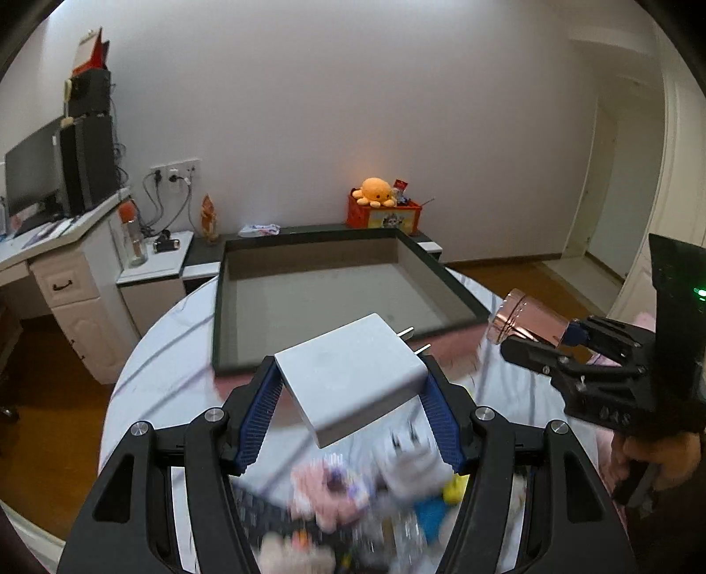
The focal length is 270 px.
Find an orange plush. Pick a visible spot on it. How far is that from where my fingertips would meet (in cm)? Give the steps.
Where the fingertips would meet: pixel (345, 361), depth ≈ 13.1 cm
Orange plush: pixel (376, 192), depth ≈ 118.2 cm
Ahead = object depth - fingertip depth = 118.2 - 13.1 = 105.1 cm
Right of the fingertips ≈ 13.7 cm
Down from the fingertips ≈ -48.2 cm
Total distance = √(ahead² + right² + down²) = √(105.1² + 13.7² + (-48.2)²) = 116.4 cm
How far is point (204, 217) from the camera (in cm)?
105.9
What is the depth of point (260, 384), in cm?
8.8
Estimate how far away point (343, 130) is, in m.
1.147
